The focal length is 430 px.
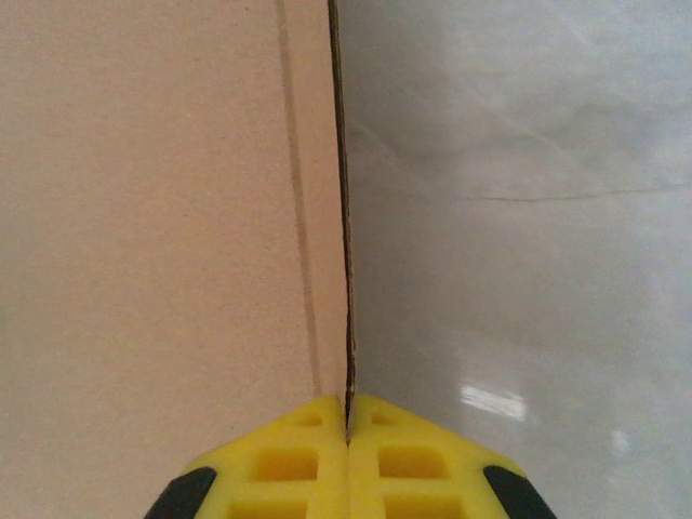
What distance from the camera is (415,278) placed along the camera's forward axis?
112 mm

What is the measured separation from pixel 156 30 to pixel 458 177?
0.321 ft

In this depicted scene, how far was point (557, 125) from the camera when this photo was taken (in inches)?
3.53

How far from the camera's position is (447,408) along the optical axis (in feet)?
0.387

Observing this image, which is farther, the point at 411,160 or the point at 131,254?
the point at 131,254

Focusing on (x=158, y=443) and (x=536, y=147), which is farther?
(x=158, y=443)

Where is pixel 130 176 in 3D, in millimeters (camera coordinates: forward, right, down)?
(139, -70, -28)

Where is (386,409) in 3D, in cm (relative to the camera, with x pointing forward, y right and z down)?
(8.3, 0.9, 2.9)

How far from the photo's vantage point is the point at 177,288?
142 millimetres

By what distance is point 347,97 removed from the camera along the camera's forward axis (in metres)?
0.106

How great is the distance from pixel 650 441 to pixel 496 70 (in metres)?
0.092

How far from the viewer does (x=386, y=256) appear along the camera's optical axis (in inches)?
4.47

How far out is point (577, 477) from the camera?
10.8cm

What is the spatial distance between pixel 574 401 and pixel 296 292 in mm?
79

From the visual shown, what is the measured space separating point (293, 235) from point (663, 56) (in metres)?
0.092

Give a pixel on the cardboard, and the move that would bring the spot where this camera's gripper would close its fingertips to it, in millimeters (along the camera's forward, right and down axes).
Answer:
(163, 215), offset (45, -59, -50)

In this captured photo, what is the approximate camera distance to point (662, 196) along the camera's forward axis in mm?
86
